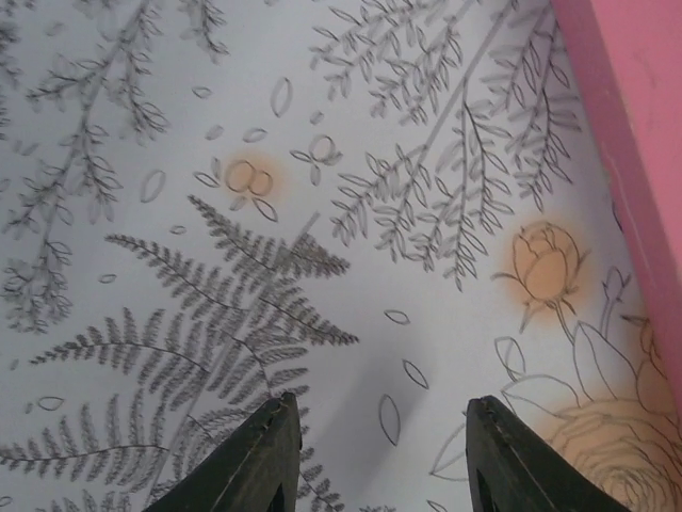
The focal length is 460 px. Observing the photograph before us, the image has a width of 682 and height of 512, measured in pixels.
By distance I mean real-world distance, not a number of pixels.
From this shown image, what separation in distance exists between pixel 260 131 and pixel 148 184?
0.036 metres

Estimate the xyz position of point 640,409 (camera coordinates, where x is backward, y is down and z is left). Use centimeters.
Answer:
(-10.5, 3.7, -7.2)

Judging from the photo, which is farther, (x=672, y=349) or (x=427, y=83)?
(x=427, y=83)

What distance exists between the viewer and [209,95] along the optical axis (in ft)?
0.438

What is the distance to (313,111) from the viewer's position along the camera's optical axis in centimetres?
12.7

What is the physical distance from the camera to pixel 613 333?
0.351ft

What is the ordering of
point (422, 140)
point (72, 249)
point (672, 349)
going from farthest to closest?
1. point (72, 249)
2. point (422, 140)
3. point (672, 349)

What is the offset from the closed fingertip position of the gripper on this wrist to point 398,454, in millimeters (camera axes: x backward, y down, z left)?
(-22, 16, -6)

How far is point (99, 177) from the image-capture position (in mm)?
140

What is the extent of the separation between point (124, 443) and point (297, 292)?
66 millimetres

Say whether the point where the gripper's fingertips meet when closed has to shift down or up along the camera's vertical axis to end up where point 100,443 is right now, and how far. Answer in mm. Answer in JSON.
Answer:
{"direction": "down", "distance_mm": 19}

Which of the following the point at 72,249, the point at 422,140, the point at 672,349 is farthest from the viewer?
the point at 72,249

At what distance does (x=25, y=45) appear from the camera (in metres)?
0.148

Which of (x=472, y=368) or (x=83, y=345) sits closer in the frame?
(x=472, y=368)

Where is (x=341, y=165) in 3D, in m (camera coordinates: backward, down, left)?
(-0.124, -0.024, 0.000)

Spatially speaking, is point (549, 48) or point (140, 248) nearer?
point (549, 48)

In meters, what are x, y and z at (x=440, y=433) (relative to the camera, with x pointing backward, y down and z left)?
(-0.115, 0.045, -0.025)

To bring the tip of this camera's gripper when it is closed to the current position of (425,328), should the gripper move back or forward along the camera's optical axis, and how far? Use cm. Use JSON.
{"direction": "forward", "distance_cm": 2.2}

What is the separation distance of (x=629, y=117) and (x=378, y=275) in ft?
0.220

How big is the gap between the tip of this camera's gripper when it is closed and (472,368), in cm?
3.2

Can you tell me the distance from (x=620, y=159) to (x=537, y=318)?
4.2cm

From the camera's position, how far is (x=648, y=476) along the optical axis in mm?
104

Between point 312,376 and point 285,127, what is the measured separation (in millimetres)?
68

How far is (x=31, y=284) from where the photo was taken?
142 millimetres

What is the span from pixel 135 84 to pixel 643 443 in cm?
16.6

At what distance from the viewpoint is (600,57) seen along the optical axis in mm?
97

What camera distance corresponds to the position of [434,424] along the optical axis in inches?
4.53
